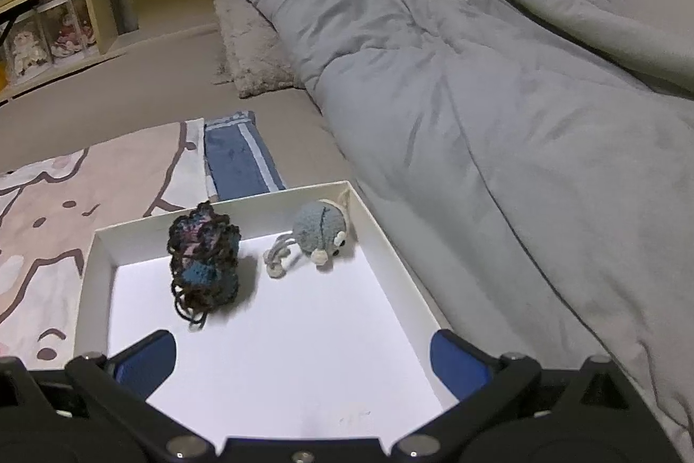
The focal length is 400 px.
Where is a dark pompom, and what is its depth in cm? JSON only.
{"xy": [202, 237], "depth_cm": 32.8}
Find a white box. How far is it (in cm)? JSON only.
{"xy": [314, 354], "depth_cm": 31.0}
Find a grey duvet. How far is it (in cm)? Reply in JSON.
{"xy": [546, 191], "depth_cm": 26.6}
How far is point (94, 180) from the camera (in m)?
0.52
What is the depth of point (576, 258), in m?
0.23
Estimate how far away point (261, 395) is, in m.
0.28
